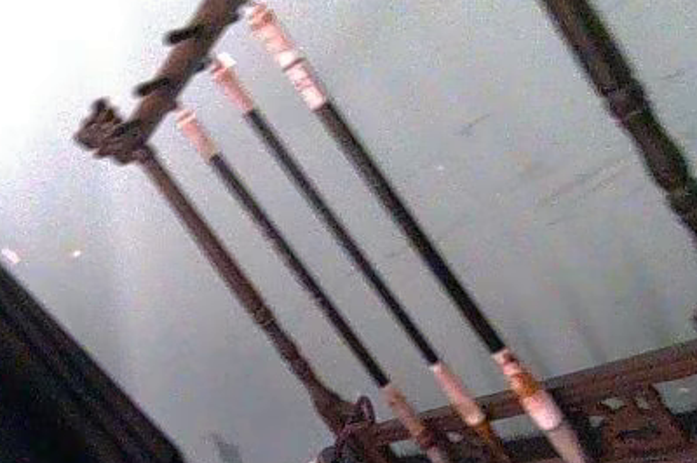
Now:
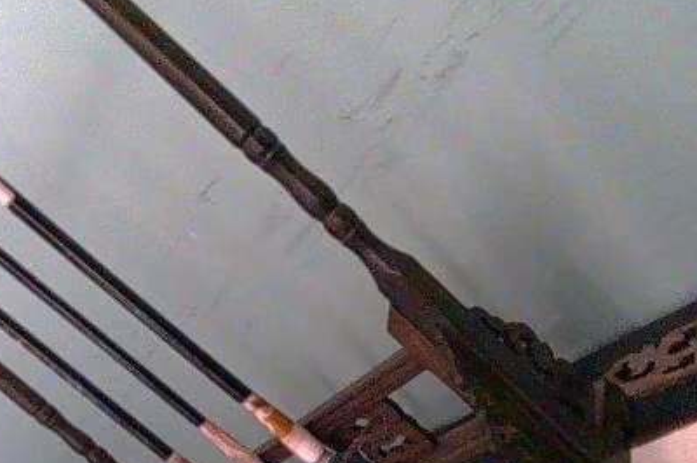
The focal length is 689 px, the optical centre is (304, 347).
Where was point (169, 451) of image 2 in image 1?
[385, 381]
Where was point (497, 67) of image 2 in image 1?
out of view
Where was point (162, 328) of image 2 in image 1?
[435, 262]
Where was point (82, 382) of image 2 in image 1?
[321, 294]
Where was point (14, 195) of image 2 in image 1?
[326, 99]
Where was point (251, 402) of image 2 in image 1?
[502, 356]
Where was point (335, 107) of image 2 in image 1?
[657, 64]
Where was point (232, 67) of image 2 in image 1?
hidden
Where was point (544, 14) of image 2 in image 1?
out of view
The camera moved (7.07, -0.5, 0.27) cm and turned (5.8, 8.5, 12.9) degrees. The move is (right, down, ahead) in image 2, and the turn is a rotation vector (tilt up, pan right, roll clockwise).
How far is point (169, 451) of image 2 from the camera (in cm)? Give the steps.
Match in image 1: (385, 381)
Lens distortion: small
Corrected for the turn = (385, 381) rotated by (-5.8, -8.5, -12.9) degrees = (297, 443)
Shift in x = 297 - 169 = 128 px
Pixels from centre = 297 - 304 = -7 px
Depth = (focal length * move right - pixels from centre * move ahead) / shift = (689 * 7.07 - (-7) * 0.27) / 128 = (4871.23 - (-1.89)) / 128 = 4873.12 / 128 = 38.1 cm
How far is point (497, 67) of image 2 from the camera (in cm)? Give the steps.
Match in image 1: out of view, so can't triangulate
Estimated depth ≈ 30.7 cm
